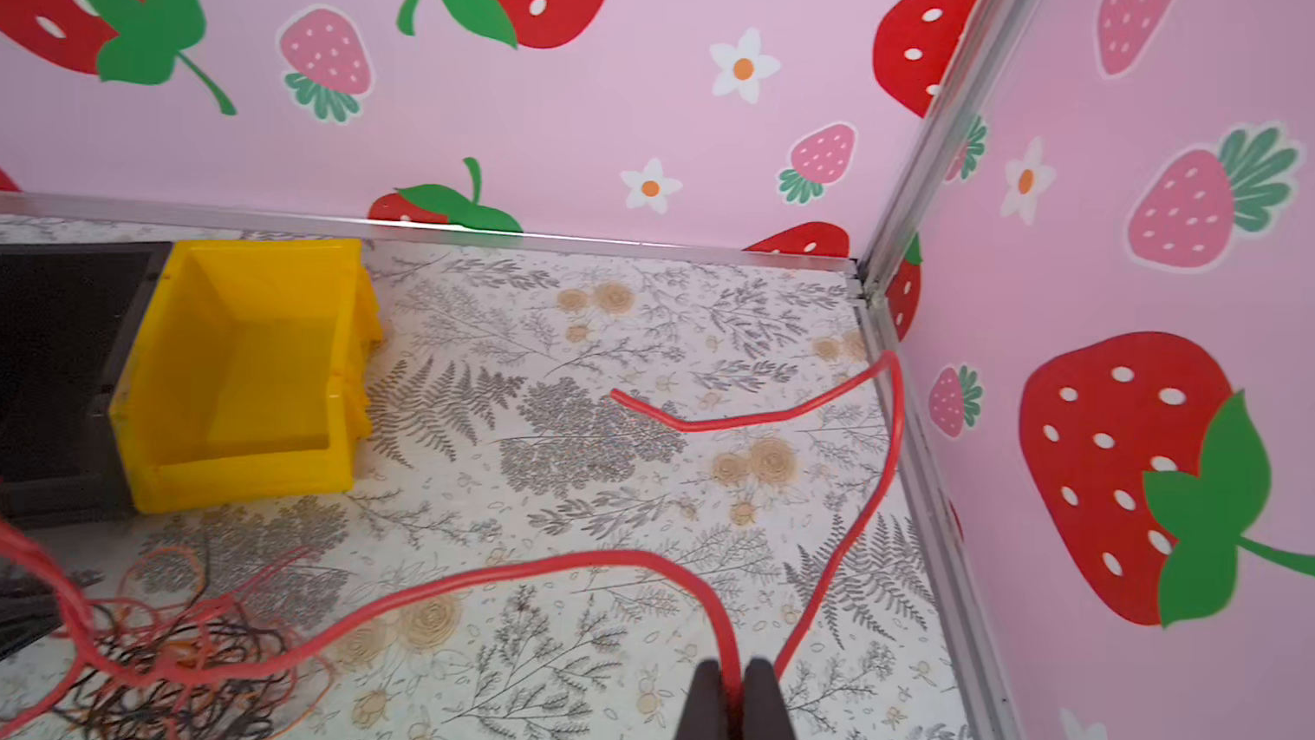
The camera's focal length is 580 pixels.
**Which direction of camera yaw, left or right, would bring the yellow bin near x=239, y=408 closer to the middle of the image?**
left

**If you kept only the pixel columns with index above width / 2, would the yellow bin near x=239, y=408 still be visible?**
no

**Within the frame, could more equal-width items be lined up side by side to the left of the strawberry near x=1135, y=429 than to its right?**
yes

**To move the strawberry near x=1135, y=429 away from the middle of the image, do I slide it right or left?**
right

